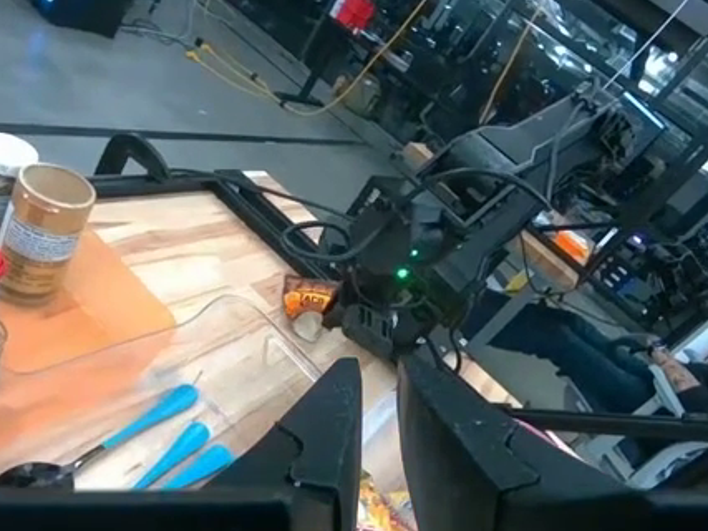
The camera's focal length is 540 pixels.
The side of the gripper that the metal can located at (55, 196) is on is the left.
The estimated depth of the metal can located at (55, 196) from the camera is 42.7 centimeters.
